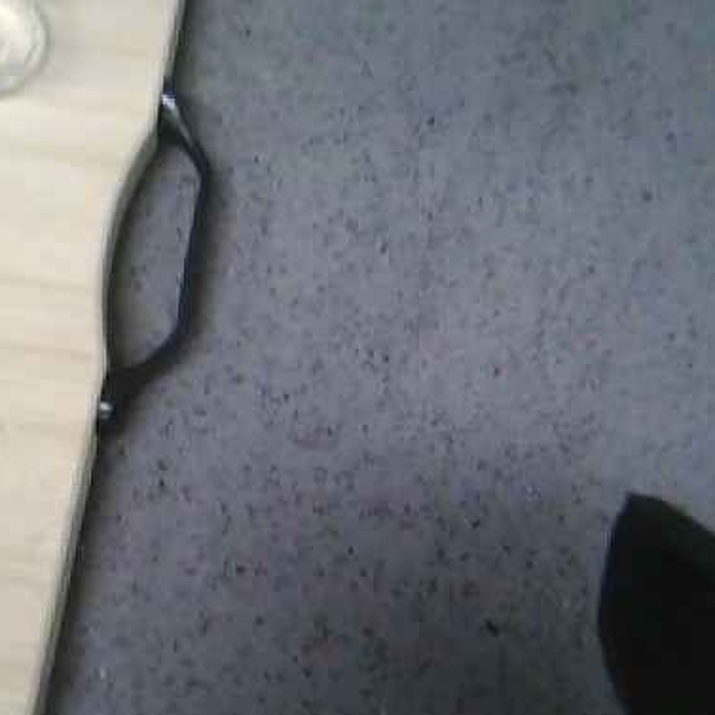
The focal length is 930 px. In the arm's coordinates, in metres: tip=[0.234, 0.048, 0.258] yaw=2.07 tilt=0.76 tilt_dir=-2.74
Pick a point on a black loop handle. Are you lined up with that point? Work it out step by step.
Black loop handle: at (128, 382)
Going straight down, the gripper lands at: (259, 643)
Gap right in the picture: about -0.037 m
Gap up in the picture: about 0.069 m
Picture right, in the arm's axes = (cos(yaw), sin(yaw)) = (cos(2.07), sin(2.07)) = (-0.479, 0.878)
Picture up, in the arm's axes = (-sin(yaw), cos(yaw)) = (-0.878, -0.479)
Move = gap right * picture right + gap up * picture up = -0.037 * (-0.479, 0.878) + 0.069 * (-0.878, -0.479) = (-0.043, -0.066) m
Goal = tip + move = (0.234, 0.048) + (-0.043, -0.066) = (0.191, -0.018) m
Length of the move = sqrt((-0.043)^2 + (-0.066)^2) = 0.079 m
Lined up (within 0.02 m)? 0.079 >= 0.02, so no
